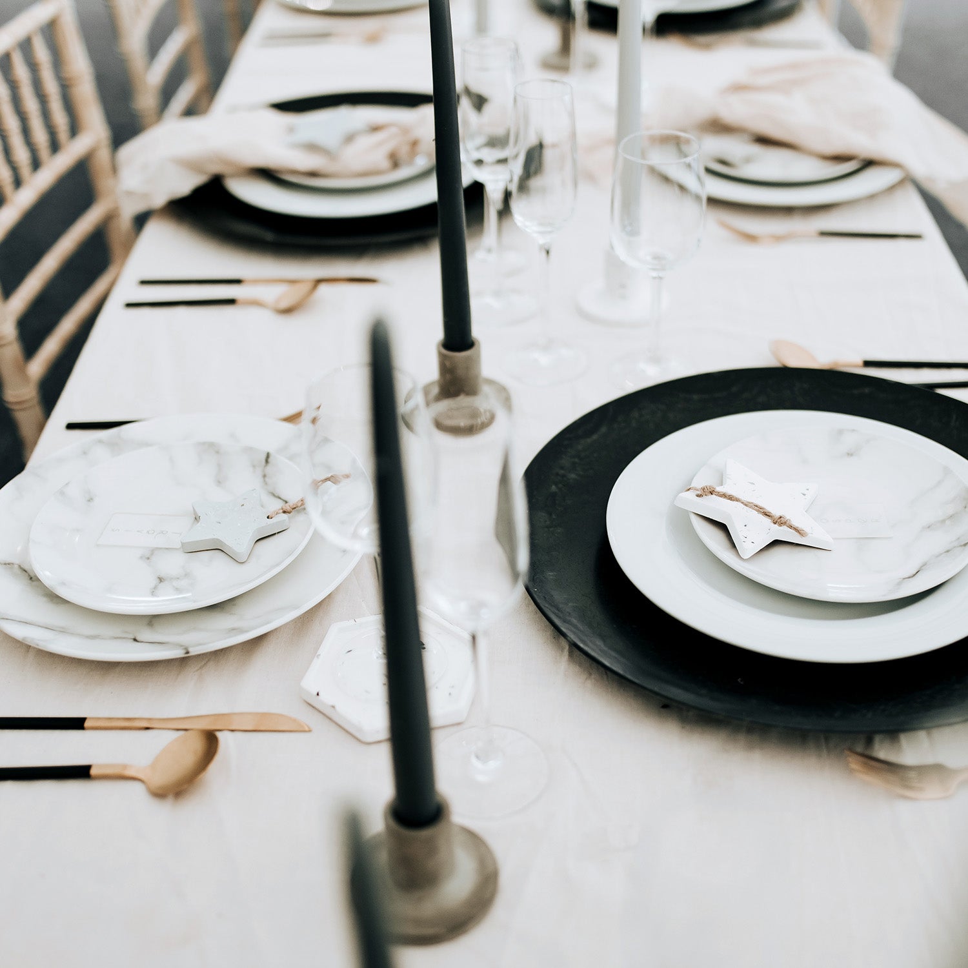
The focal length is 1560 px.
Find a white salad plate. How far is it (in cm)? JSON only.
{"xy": [151, 523], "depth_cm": 106.2}
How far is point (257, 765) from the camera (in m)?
0.942
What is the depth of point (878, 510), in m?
1.028
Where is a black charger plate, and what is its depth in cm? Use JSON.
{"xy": [319, 230], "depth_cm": 141.1}
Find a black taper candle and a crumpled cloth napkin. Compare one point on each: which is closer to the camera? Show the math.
Black taper candle: pixel (401, 606), depth ~ 75.1 cm
Crumpled cloth napkin: pixel (267, 148), depth ~ 144.6 cm
Compare the depths: 75.1 < 144.6
Answer: black taper candle
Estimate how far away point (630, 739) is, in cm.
94.4
